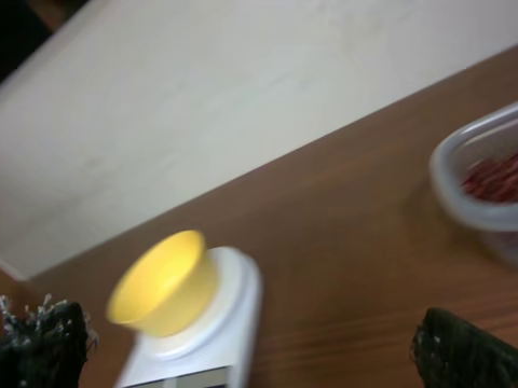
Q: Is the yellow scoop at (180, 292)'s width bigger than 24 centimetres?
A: no
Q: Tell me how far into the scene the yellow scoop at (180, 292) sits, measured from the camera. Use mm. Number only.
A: 320
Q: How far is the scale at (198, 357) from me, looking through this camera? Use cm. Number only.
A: 32.3
